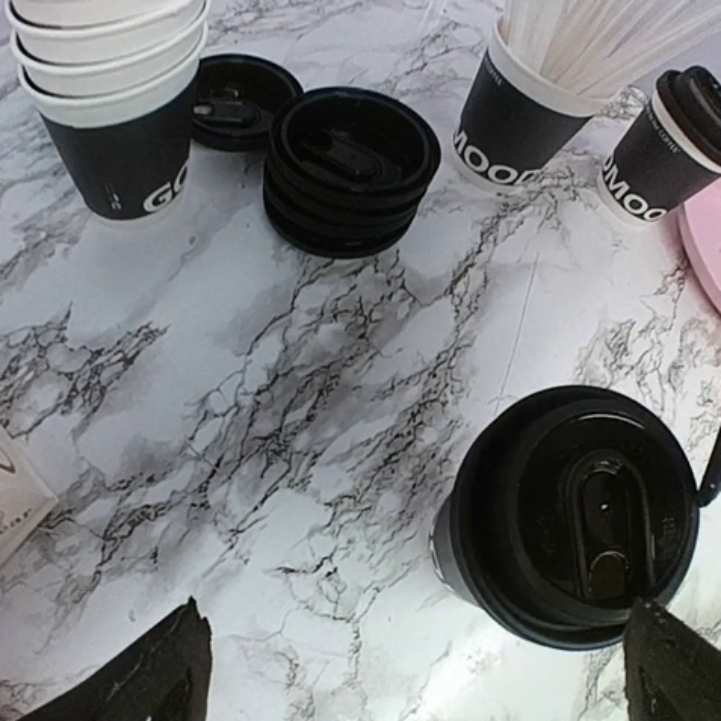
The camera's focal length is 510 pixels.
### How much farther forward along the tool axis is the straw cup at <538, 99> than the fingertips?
About 231 millimeters.

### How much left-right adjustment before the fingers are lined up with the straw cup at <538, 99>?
Right 70 millimeters.

